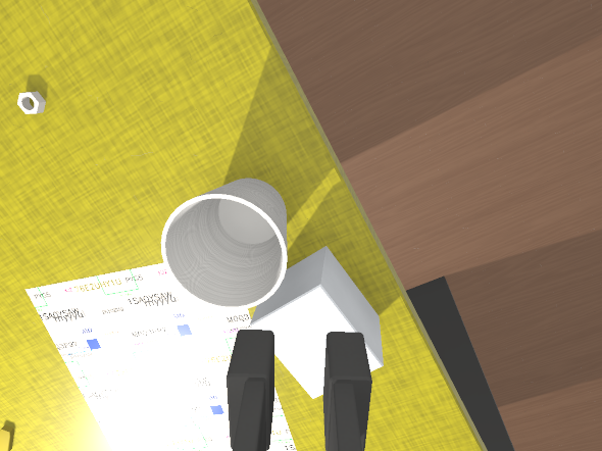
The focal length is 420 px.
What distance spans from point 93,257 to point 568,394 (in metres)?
1.62

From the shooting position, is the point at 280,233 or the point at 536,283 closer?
the point at 280,233

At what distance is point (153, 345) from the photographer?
16.39 inches

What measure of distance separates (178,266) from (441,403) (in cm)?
28.1

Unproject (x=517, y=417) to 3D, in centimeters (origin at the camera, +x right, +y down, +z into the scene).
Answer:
(77.1, 68.4, 150.8)

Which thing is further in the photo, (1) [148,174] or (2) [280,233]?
(1) [148,174]

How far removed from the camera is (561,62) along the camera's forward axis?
107.5cm

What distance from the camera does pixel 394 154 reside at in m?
1.21

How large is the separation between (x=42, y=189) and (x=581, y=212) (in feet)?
4.36

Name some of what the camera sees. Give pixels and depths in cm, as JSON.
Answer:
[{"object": "plug", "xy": [5, 439], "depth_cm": 48.3}, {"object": "block", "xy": [314, 313], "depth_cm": 30.3}, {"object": "cup", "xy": [229, 245], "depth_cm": 34.7}, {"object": "nut", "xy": [28, 106], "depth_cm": 33.5}]

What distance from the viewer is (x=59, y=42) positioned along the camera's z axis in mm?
318

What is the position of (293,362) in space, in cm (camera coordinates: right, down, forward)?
(-0.6, 10.4, 32.2)

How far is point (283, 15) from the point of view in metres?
1.11

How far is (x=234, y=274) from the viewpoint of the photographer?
1.054 ft

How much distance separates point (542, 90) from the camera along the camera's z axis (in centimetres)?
110.4

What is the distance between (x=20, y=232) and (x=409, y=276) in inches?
45.13

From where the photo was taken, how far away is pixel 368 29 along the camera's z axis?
1.10 m

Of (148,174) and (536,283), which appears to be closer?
(148,174)
